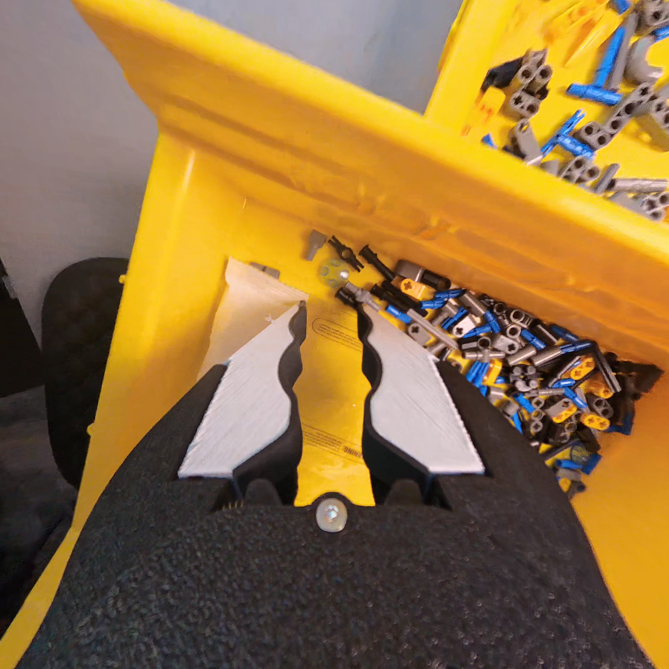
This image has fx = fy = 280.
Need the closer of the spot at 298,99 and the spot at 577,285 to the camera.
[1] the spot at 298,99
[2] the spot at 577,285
1
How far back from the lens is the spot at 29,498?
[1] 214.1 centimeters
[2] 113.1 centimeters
2
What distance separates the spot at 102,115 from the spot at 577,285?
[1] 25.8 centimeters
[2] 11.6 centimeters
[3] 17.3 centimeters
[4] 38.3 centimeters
1
